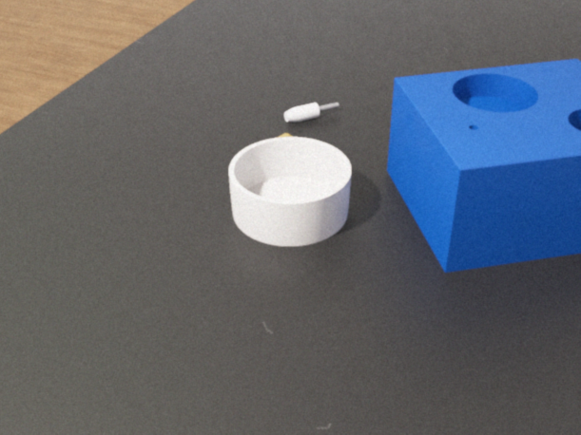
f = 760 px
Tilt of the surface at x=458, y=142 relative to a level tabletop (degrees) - 0 deg
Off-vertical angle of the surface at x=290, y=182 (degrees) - 90 deg
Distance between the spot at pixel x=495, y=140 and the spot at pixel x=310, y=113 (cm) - 17.9 centimeters
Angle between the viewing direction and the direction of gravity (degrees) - 53 deg
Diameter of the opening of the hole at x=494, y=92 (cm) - 4.9 centimeters
